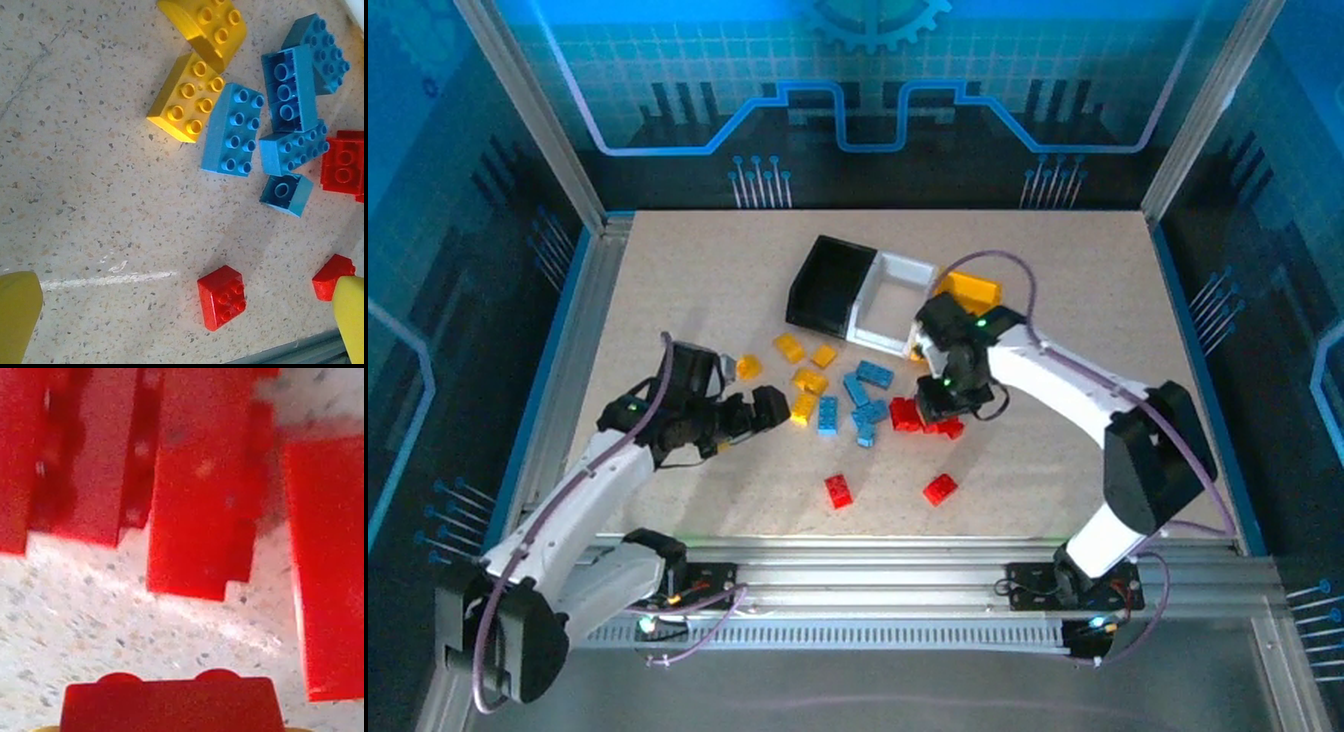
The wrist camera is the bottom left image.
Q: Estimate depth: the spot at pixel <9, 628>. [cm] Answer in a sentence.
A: I'd say 18.4 centimeters.
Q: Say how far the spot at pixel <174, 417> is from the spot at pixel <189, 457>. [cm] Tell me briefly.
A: Close to 0.9 centimeters.
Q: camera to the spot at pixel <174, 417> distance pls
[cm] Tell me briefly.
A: 12.3 centimeters.
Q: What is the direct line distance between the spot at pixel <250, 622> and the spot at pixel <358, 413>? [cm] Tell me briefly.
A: Estimated: 6.6 centimeters.
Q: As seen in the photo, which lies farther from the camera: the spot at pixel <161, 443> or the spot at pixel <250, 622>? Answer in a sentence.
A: That would be the spot at pixel <250, 622>.
